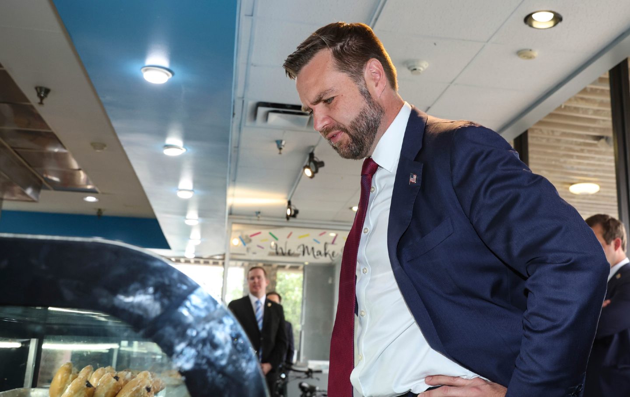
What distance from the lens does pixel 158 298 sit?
64 cm

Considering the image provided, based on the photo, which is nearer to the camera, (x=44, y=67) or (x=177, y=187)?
(x=44, y=67)

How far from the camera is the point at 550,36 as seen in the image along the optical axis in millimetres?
3248

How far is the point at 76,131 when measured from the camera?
536cm

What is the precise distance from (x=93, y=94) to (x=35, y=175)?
120 inches

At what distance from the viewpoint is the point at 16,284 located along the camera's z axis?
63 cm

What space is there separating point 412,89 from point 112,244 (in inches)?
144

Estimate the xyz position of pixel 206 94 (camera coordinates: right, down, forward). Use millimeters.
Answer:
(-643, -615, 3508)

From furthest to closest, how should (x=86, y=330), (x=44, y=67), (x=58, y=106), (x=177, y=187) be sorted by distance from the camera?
1. (x=177, y=187)
2. (x=58, y=106)
3. (x=44, y=67)
4. (x=86, y=330)

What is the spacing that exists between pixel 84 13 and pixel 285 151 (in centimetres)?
307

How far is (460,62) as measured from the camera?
362cm

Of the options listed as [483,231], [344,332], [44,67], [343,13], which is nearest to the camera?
[483,231]

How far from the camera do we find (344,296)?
119 centimetres

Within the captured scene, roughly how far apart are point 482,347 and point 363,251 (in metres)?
0.29

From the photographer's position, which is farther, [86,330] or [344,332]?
[344,332]

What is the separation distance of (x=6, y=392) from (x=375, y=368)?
24.1 inches

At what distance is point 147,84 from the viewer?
338cm

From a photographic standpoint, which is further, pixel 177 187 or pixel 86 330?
pixel 177 187

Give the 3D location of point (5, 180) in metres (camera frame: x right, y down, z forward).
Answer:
(-3.44, -0.19, 6.58)

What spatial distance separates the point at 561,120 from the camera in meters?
4.39

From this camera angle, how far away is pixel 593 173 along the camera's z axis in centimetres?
419

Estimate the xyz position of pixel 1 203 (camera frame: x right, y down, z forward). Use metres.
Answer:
(-4.09, 0.06, 7.73)

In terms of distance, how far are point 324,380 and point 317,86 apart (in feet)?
22.0
